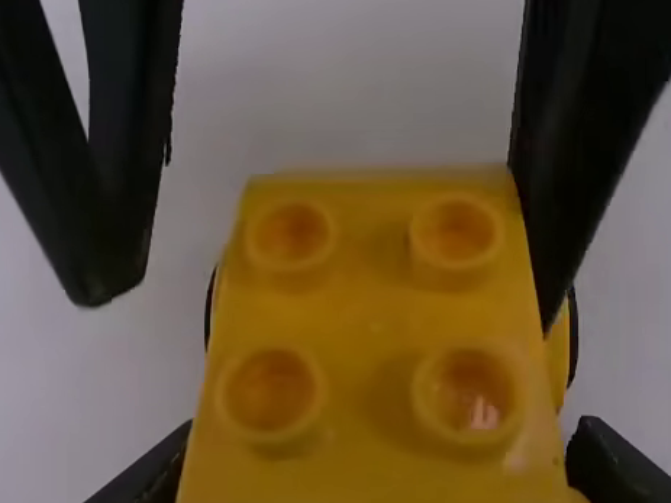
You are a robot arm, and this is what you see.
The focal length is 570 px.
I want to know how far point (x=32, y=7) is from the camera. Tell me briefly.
Somewhere near 2.5 in.

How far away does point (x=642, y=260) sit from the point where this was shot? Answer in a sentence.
I'd say 4.7 in.

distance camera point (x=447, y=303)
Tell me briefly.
Close to 2.5 in.

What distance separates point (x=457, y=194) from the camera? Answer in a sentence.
Its depth is about 2.7 in.

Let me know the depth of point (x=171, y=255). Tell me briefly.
Approximately 5.4 in.

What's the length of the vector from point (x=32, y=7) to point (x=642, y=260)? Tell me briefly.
4.7 in

